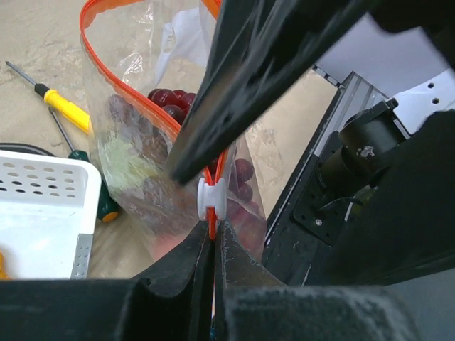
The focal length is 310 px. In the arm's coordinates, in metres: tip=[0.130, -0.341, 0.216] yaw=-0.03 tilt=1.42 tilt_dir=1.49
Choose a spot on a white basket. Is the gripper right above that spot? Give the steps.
White basket: pixel (12, 187)
Where the gripper would land: (160, 298)
Error right in the image ≈ -0.152 m
Error up in the image ≈ 0.082 m
Image right, in the arm's axes = (cos(yaw), sin(yaw)) = (cos(-0.03), sin(-0.03)) = (1.000, -0.030)
Image up, in the arm's axes = (-sin(yaw), cos(yaw)) = (0.030, 1.000)
Move = error right × image right + error up × image up = -0.152 × (1.000, -0.030) + 0.082 × (0.030, 1.000) = (-0.150, 0.087) m
Target = tip + move = (0.130, -0.341) + (-0.150, 0.087) = (-0.020, -0.254) m
Length of the move = √((-0.150)² + 0.087²) = 0.173 m
Lined up (within 0.02 m)? 0.173 ≥ 0.02, so no
